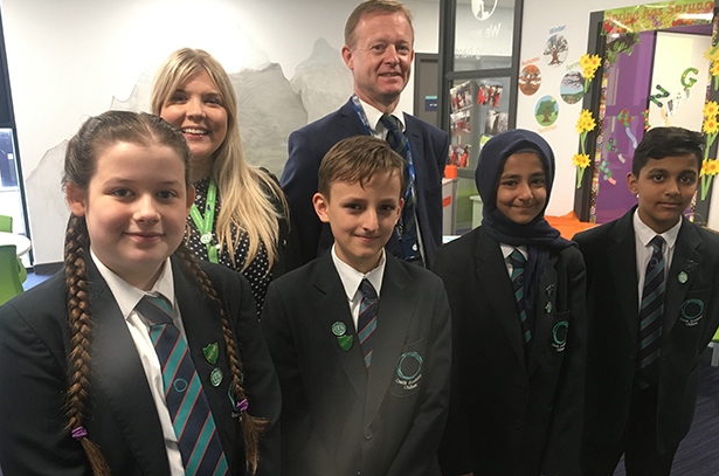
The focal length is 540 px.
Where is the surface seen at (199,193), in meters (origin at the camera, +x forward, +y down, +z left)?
(1.46, -0.12, 0.44)

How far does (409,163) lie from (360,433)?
2.94 ft

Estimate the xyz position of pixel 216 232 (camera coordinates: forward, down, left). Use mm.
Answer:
(1417, -15, 377)

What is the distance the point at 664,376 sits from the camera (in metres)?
1.66

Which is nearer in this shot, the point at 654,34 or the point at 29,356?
the point at 29,356

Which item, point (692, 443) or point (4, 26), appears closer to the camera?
point (692, 443)

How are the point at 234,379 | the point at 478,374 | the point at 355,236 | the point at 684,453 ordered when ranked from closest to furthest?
the point at 234,379 → the point at 355,236 → the point at 478,374 → the point at 684,453

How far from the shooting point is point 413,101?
719 cm

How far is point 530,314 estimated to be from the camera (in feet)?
5.01

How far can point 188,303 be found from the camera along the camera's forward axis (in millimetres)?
1078

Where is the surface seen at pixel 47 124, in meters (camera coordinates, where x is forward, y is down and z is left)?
(5.20, -1.10, 3.04)

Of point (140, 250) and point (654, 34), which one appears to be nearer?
point (140, 250)

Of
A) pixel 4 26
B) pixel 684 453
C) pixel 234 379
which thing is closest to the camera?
pixel 234 379

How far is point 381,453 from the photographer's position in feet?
4.11

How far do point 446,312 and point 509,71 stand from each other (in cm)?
388

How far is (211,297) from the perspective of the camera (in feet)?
3.64

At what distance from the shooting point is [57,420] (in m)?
0.89

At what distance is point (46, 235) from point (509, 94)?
15.4 feet

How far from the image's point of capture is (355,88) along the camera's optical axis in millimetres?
1784

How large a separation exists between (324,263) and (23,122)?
500cm

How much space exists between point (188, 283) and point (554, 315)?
992 mm

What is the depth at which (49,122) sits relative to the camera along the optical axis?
17.1ft

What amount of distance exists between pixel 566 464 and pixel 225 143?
133 cm
